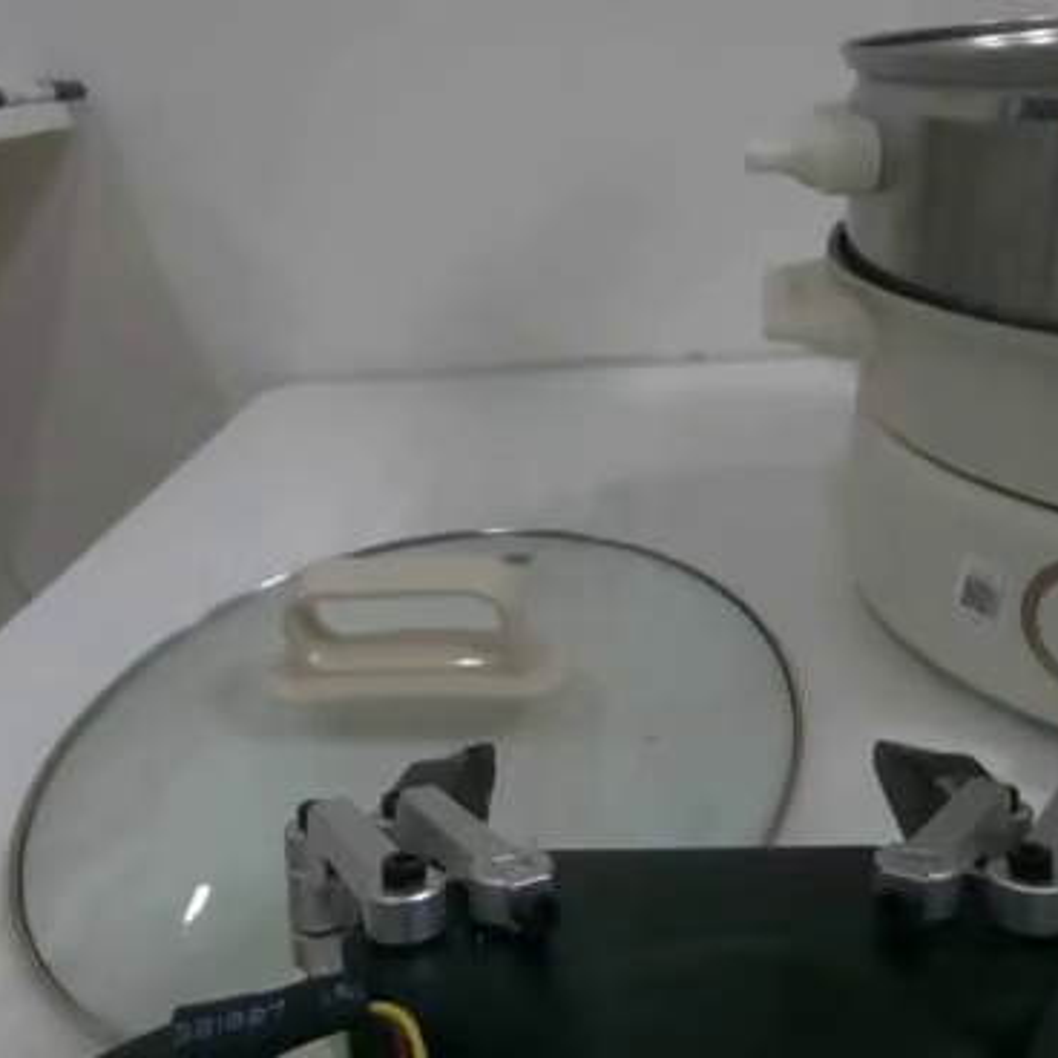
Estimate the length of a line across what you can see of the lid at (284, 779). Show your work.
Actual span ≈ 28.7 cm
Edge pixels: (12, 863), (768, 632)
Span in pixels = √((768 − 12)² + (863 − 632)²) = 791 px
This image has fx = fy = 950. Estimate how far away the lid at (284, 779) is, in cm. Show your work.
Distance = focal length × actual span / span in pixels = 950 × 28.7 / 791 = 34.5 cm
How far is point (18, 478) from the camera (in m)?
0.787
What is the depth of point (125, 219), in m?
0.682
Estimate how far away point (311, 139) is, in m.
0.650
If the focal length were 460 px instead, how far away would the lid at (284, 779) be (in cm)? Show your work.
Distance = focal length × actual span / span in pixels = 460 × 28.7 / 791 = 16.7 cm
